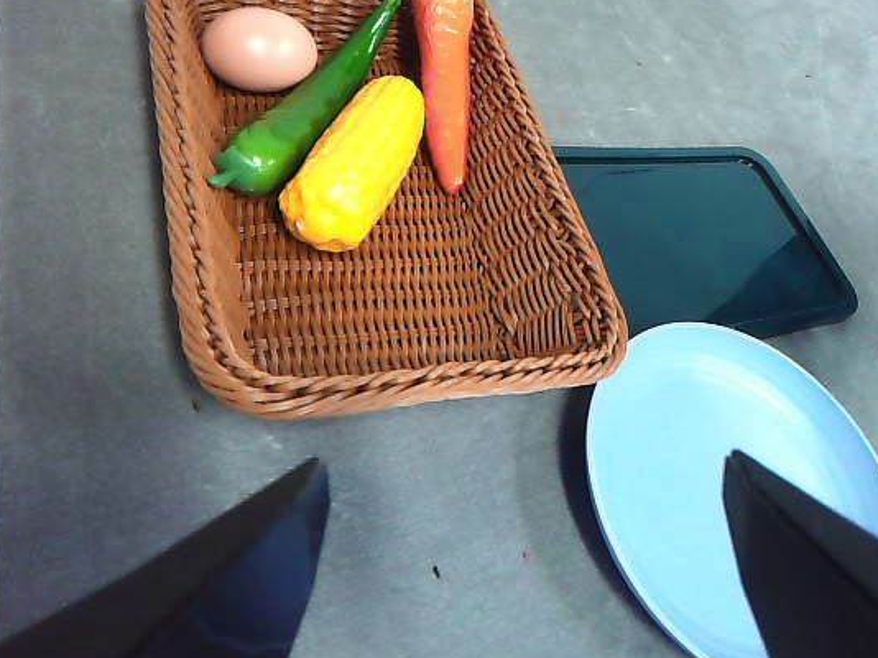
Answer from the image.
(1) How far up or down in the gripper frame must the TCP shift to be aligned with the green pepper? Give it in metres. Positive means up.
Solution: 0.024
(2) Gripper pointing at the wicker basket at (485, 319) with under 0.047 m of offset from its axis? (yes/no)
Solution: no
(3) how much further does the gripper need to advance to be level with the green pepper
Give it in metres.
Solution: 0.293
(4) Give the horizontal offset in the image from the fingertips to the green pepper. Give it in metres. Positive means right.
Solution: -0.117
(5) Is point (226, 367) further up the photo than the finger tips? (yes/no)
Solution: yes
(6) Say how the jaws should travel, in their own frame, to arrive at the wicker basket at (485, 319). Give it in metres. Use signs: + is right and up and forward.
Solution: [-0.024, -0.083, 0.270]
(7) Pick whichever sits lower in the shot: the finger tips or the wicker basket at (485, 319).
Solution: the finger tips
